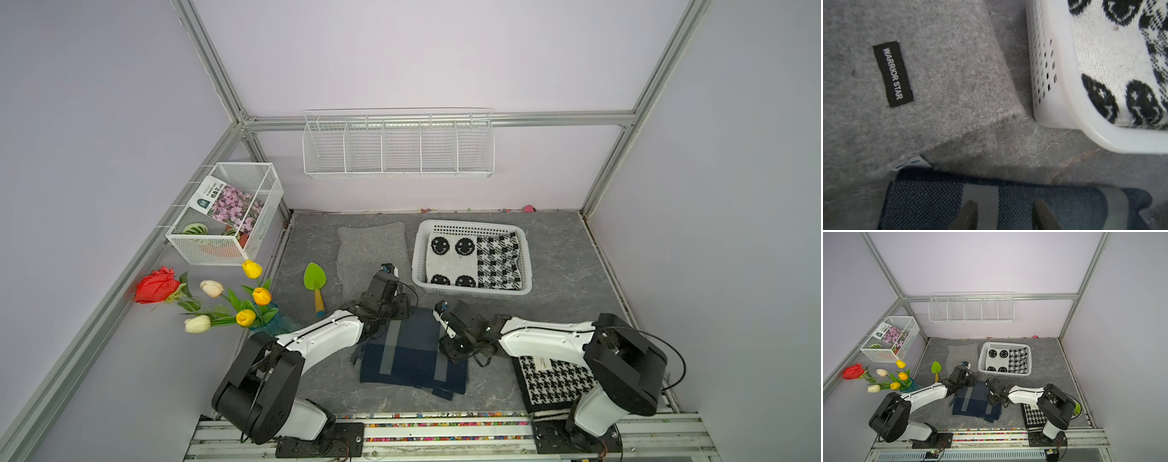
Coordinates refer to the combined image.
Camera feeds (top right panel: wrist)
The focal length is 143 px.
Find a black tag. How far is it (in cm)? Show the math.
Location: (892, 74)
Edge pixels: (885, 42), (901, 104)
Span in pixels = sqrt((901 - 885)^2 + (104 - 42)^2) = 64 px
Physical span: about 4.9 cm
Distance from the camera = focal length * physical span / span in pixels = 143 * 4.9 / 64 = 10.9 cm
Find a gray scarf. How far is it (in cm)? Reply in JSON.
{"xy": [940, 92], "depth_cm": 11.2}
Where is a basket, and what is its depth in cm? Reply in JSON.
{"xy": [1046, 66], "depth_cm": 13.4}
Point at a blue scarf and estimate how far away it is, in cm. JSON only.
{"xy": [924, 216], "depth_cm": 11.2}
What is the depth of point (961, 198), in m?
0.122
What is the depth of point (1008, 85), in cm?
12.4
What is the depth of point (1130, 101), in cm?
16.9
